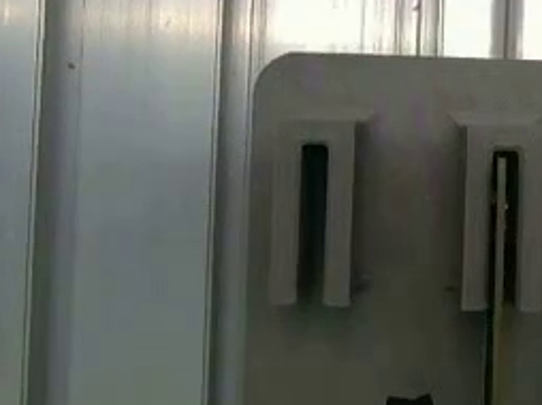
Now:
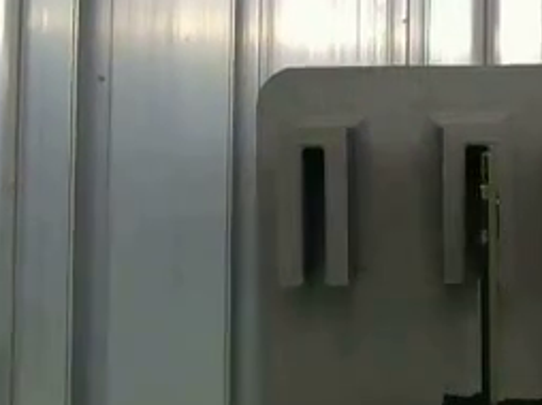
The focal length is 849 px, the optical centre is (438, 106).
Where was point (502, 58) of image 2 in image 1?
[526, 53]
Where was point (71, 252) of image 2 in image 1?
[31, 261]
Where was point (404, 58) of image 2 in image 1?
[414, 49]
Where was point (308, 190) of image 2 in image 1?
[301, 198]
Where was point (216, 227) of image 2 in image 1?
[196, 236]
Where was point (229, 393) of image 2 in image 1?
out of view
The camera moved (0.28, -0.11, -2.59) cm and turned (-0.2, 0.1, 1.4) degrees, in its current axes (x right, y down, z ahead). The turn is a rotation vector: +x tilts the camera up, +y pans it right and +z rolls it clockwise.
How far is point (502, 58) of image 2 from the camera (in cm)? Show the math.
Match in image 1: (526, 53)
Lens distortion: small
Without the rotation = (526, 53) rotated by (0.2, -0.1, -1.4) degrees = (523, 48)
Shift in x = 523 - 502 = 21 px
Pixels from centre = 523 - 438 = 85 px
Depth = (focal length * move right - pixels from centre * move ahead) / shift = (849 * 0.28 - 85 * (-2.59)) / 21 = (237.72 - (-220.15)) / 21 = 457.87 / 21 = 21.8 cm
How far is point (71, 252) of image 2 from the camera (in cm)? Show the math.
Match in image 1: (31, 261)
Lens distortion: small
Without the rotation = (31, 261) rotated by (0.2, -0.1, -1.4) degrees = (33, 268)
Shift in x = 33 - 71 = -38 px
Pixels from centre = 33 - 438 = -405 px
Depth = (focal length * move right - pixels from centre * move ahead) / shift = (849 * 0.28 - (-405) * (-2.59)) / (-38) = (237.72 - 1048.95) / (-38) = -811.23 / (-38) = 21.3 cm
